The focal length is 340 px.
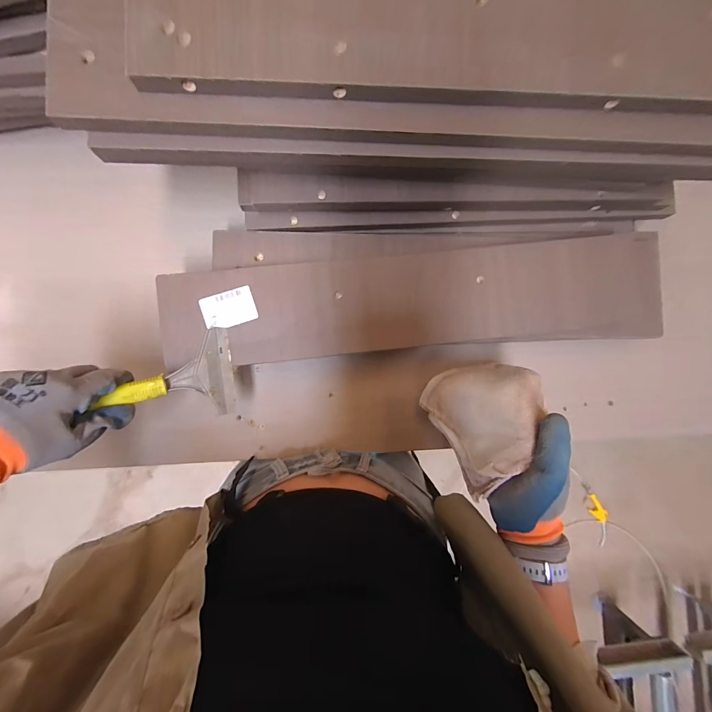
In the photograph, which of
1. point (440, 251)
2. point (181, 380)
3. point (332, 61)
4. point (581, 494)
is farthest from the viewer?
point (581, 494)

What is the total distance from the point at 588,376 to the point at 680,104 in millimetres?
1339

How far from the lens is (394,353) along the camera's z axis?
48.2 centimetres

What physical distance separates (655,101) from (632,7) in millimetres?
86

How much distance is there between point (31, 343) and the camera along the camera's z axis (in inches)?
18.20

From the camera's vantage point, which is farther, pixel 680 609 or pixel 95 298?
pixel 680 609

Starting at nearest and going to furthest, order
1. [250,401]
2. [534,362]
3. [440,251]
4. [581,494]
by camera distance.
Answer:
1. [440,251]
2. [250,401]
3. [581,494]
4. [534,362]

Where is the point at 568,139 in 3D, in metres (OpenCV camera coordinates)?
(0.211, -0.215, 0.334)

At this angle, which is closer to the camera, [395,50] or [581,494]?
[395,50]

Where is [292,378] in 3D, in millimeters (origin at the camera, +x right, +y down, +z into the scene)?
(-90, 32, 478)

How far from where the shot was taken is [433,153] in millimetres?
343

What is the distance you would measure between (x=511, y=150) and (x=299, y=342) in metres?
0.299

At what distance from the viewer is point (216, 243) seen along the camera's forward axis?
1.377ft

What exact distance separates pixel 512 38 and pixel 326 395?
16.74 inches

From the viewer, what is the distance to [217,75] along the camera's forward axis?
27.9cm

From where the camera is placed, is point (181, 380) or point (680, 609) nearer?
point (181, 380)

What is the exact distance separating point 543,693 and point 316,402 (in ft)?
1.150

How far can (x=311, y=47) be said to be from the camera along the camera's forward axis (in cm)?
28.5

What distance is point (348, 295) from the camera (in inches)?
16.16

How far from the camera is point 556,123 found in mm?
321

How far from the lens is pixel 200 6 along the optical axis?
0.920ft

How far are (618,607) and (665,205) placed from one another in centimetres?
182.2

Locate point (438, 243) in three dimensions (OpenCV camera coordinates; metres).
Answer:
(0.104, -0.142, 0.426)
